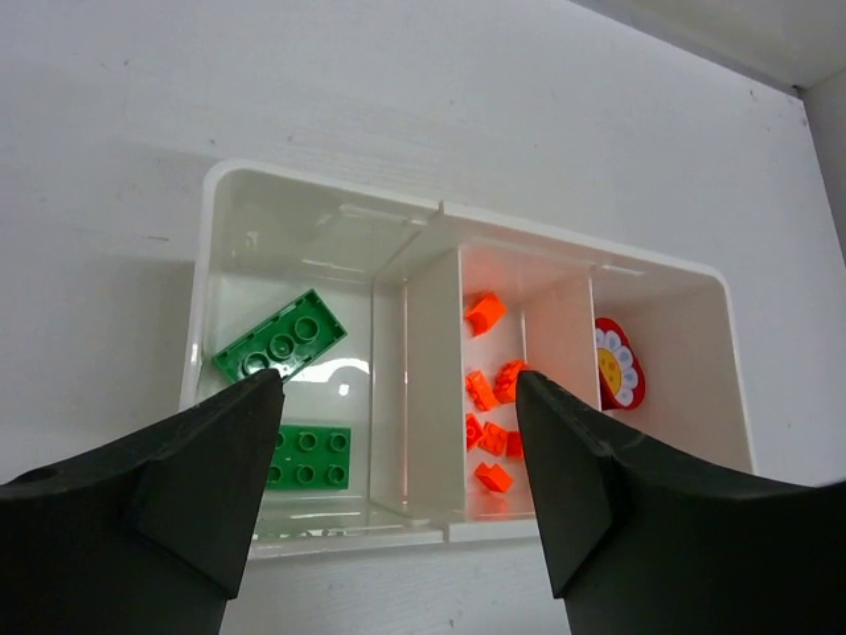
Give me the side offset to the green brick at [300, 331], measured from the fingertips. (Unit: mm)
left: 60

How far forward along the tool axis does the green brick at [300, 331] sit relative to the gripper's fingertips? (Unit: mm)
88

